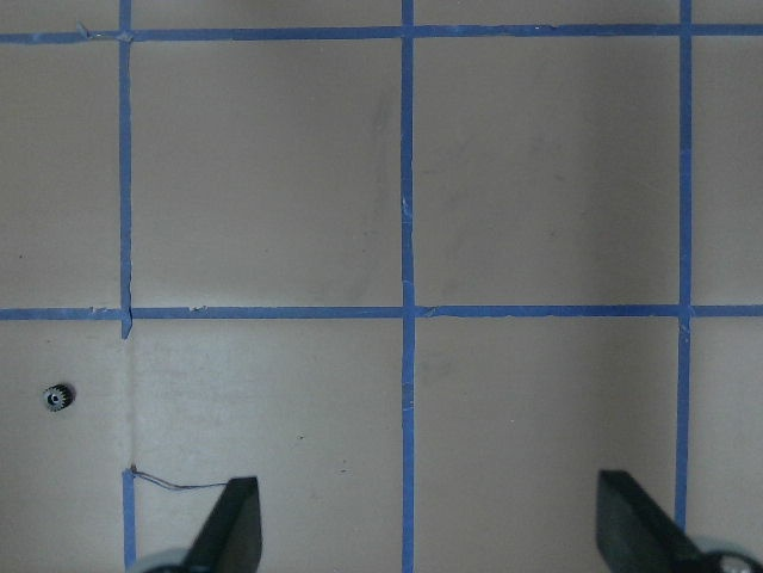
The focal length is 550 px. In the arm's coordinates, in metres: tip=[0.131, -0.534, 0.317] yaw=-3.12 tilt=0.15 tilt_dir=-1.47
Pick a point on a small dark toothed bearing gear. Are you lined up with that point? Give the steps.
Small dark toothed bearing gear: at (60, 396)
Spot straight below the gripper: (404, 365)
Gap right in the picture ≈ -0.299 m
Gap up in the picture ≈ -0.021 m
Picture right, in the arm's axes = (cos(yaw), sin(yaw)) = (cos(-3.12), sin(-3.12)) = (-1.000, -0.022)
Picture up, in the arm's axes = (-sin(yaw), cos(yaw)) = (0.022, -1.000)
Move = gap right × picture right + gap up × picture up = -0.299 × (-1.000, -0.022) + (-0.021) × (0.022, -1.000) = (0.299, 0.028) m
New position = tip + move = (0.131, -0.534) + (0.299, 0.028) = (0.430, -0.506) m
Distance to move = √(0.299² + 0.028²) = 0.300 m
Lined up (within 0.02 m)? 0.300 ≥ 0.02, so no
